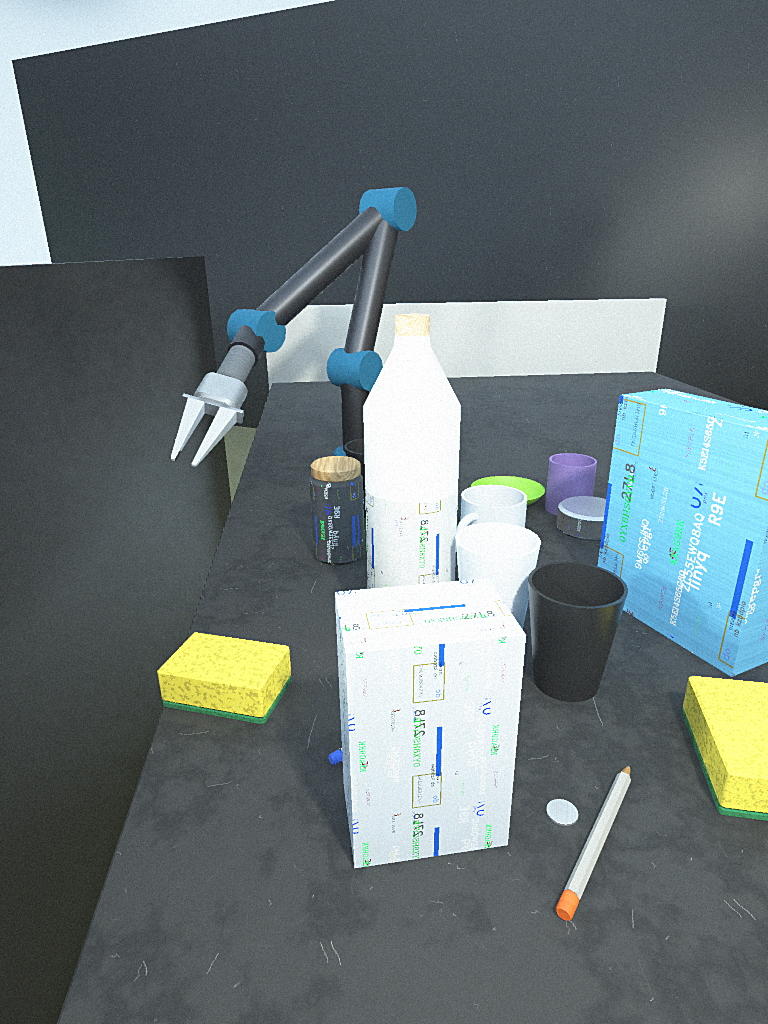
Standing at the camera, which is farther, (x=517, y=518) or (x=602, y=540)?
(x=517, y=518)

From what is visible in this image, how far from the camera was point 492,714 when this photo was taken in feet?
1.226

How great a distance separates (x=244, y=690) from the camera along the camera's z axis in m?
0.518

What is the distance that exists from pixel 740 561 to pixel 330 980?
0.447 metres

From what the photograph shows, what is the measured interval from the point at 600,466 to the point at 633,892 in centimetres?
84.8

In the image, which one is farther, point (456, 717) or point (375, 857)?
point (375, 857)

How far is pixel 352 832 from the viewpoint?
0.398 metres

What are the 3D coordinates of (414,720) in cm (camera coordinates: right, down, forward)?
(1.8, 12.0, 36.6)

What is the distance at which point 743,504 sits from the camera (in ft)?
1.760

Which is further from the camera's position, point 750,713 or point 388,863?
point 750,713

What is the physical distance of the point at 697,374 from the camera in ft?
11.191

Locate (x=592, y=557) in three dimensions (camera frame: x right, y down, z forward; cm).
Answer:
(26.4, 5.8, 80.5)

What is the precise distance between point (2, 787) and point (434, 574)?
445mm

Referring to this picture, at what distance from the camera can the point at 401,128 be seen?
11.791 feet

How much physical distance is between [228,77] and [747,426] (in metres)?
4.446

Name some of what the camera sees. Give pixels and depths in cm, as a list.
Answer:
- coin (562, 812): 44.0 cm
- sponge (226, 677): 52.6 cm

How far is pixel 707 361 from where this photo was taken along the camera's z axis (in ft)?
11.056

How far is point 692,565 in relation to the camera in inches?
23.41
